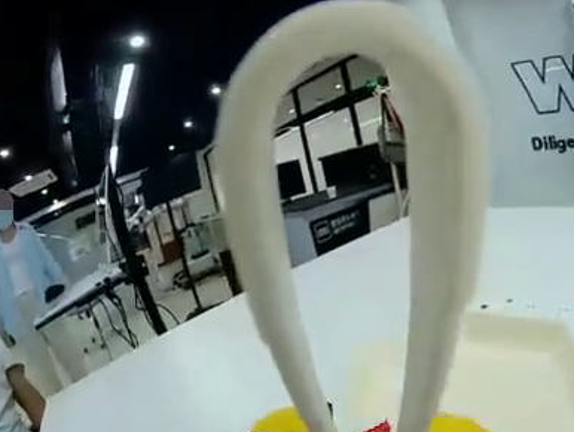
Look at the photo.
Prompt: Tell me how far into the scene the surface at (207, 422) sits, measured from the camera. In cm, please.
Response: 26.2 cm from the camera.

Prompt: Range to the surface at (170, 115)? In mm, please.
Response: 4340 mm, roughly.

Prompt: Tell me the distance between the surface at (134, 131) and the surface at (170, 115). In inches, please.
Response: 23.1 in or so.

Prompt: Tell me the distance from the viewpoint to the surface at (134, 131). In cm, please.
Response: Around 421.4 cm.

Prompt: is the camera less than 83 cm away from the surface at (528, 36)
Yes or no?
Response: No.

